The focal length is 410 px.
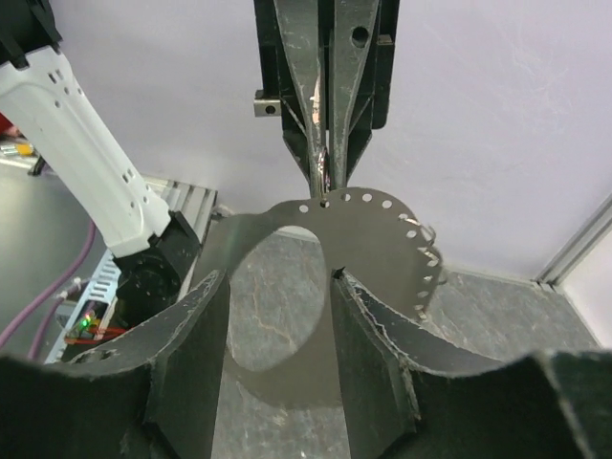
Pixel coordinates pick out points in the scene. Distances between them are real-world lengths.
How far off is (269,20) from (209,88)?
48.0 cm

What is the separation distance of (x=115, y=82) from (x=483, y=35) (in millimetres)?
564

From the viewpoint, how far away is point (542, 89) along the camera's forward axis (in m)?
0.663

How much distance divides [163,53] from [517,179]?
2.097 feet

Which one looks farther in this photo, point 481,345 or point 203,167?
point 203,167

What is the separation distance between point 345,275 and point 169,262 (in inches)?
12.67

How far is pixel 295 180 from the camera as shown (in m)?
0.757

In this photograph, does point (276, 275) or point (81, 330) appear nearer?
point (81, 330)

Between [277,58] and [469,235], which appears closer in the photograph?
[277,58]

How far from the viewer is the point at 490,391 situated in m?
0.040

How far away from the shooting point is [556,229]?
2.740 feet

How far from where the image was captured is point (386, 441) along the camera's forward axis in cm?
6.5

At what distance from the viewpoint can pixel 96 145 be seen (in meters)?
0.372

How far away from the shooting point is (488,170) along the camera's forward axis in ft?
2.462

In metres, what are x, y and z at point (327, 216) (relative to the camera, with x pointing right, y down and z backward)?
(0.009, -0.006, -0.184)

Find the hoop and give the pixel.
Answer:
[379,235]

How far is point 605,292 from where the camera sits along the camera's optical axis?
784 mm

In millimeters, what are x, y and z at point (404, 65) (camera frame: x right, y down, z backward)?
(148, -250, -636)
